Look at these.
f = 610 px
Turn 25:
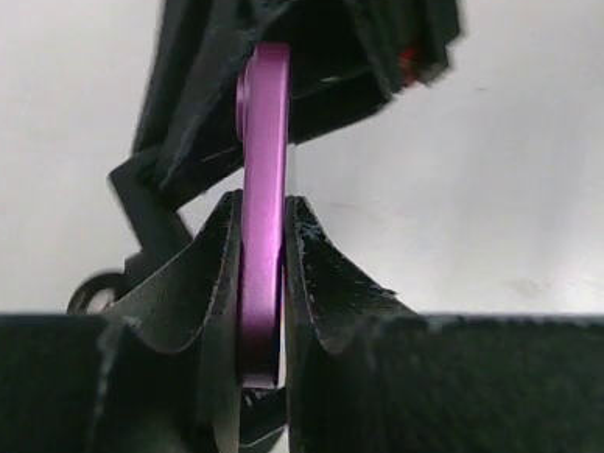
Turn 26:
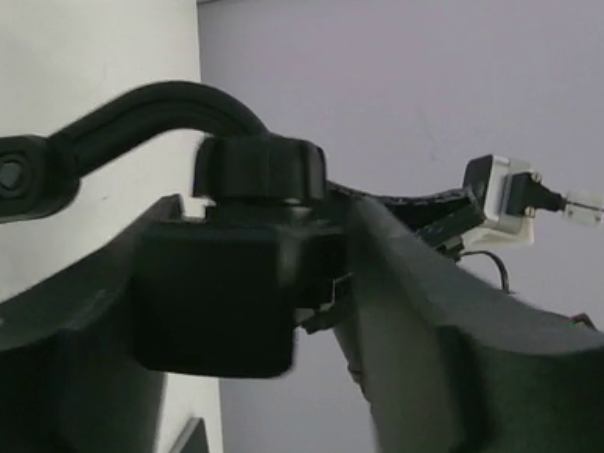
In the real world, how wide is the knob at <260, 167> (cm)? 1.3cm
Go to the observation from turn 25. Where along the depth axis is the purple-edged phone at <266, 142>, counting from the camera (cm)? 11.8cm
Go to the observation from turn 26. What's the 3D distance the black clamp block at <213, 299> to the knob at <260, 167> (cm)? 2.7cm
